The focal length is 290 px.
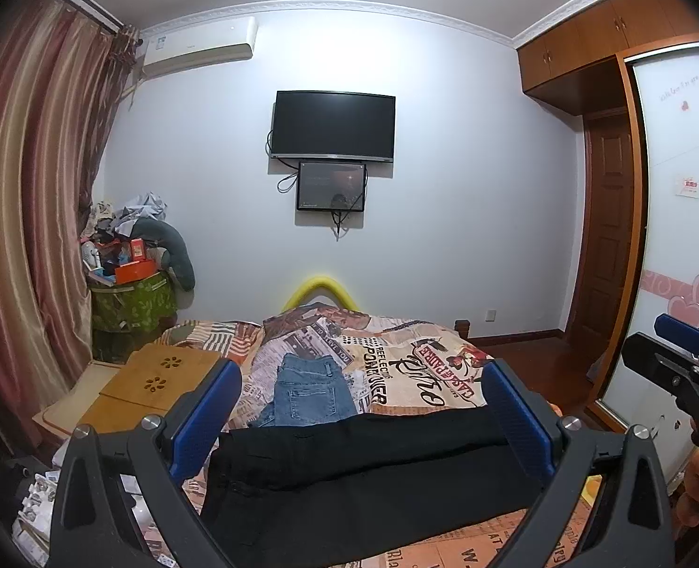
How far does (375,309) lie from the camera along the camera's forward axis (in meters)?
1.913

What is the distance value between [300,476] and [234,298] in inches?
61.54

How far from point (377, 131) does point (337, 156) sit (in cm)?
28.8

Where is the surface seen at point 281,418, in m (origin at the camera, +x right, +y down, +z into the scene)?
(-0.161, 0.311, 0.606)

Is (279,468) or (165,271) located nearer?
(279,468)

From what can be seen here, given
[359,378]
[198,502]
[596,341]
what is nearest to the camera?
[198,502]

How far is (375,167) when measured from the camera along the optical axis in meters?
1.671

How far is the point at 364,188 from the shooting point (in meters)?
1.642

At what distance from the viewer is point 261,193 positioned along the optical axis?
1650 millimetres

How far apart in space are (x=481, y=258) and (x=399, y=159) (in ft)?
2.951

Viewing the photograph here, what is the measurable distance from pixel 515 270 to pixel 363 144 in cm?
144.3

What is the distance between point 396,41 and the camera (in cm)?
143.6

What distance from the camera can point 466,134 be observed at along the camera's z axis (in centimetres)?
165.4

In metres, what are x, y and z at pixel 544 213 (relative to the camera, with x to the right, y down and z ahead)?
(1.535, -0.556, 1.850)

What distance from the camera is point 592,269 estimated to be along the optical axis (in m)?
1.730

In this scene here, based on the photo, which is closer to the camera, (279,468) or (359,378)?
(279,468)

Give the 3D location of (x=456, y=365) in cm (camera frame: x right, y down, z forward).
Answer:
(31.8, 24.5, 79.8)

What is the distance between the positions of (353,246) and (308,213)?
344 millimetres

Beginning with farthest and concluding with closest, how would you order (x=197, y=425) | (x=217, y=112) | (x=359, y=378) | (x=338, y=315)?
(x=217, y=112), (x=338, y=315), (x=359, y=378), (x=197, y=425)

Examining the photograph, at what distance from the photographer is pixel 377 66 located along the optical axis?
1.486m

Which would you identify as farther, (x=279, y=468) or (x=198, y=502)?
(x=279, y=468)

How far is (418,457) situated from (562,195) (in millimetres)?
2385

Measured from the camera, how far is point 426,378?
72.7 centimetres
